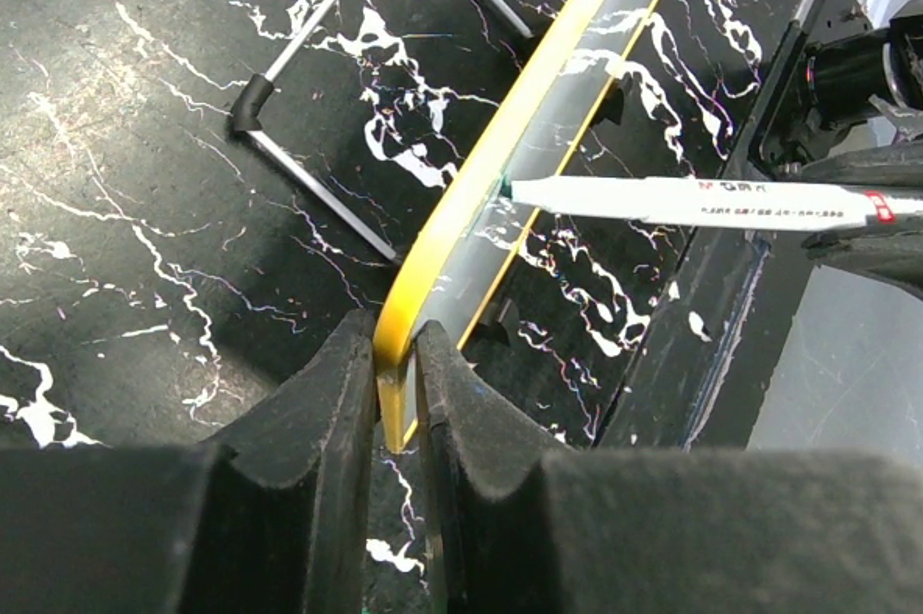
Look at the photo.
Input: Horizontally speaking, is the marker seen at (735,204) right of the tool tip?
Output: Yes
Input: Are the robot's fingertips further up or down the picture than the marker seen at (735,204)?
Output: The robot's fingertips are further down in the picture.
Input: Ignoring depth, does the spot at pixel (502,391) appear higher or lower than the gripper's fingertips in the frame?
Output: In the frame, the spot at pixel (502,391) appears lower than the gripper's fingertips.
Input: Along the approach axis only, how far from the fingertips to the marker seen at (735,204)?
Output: 1.5 centimeters along the approach axis.
